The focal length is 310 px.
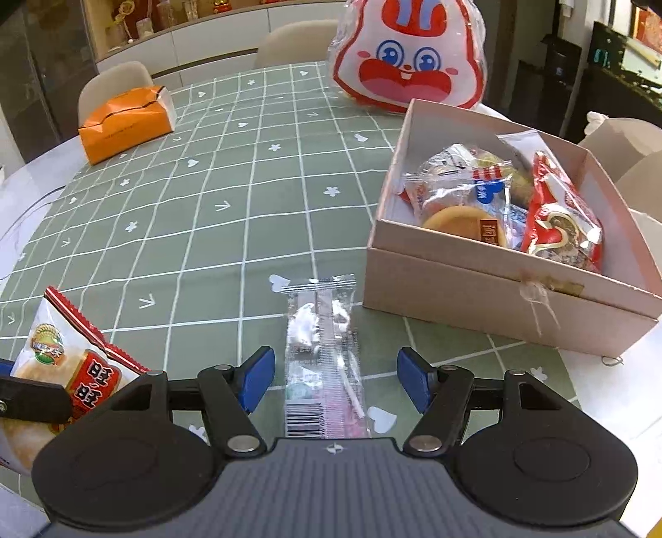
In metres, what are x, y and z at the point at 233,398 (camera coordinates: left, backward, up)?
(0.026, -0.074, -0.031)

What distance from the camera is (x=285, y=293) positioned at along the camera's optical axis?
0.20 meters

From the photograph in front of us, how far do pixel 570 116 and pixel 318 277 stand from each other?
2347 mm

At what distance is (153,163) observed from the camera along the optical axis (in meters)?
0.33

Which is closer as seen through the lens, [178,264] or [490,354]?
[490,354]

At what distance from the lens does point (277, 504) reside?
40 millimetres

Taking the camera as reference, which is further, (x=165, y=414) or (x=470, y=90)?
(x=470, y=90)

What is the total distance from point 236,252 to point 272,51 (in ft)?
2.58

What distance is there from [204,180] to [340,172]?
0.464 ft

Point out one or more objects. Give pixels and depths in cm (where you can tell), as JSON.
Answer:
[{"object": "table", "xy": [232, 182], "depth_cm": 28.0}, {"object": "open pink box", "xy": [497, 286], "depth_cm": 14.0}, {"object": "rabbit-face snack bag", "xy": [410, 62], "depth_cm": 31.0}, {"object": "orange box", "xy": [124, 124], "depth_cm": 34.0}, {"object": "clear candy packet", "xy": [323, 360]}]

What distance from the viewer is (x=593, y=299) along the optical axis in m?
0.12

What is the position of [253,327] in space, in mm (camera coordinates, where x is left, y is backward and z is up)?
(49, -181, -29)

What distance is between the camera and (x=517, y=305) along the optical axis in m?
0.14

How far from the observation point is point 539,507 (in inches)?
1.27

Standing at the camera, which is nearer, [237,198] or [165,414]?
[165,414]

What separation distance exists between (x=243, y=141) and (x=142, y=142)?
199mm

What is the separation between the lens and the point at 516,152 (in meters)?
0.21

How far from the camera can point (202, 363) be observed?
165 millimetres
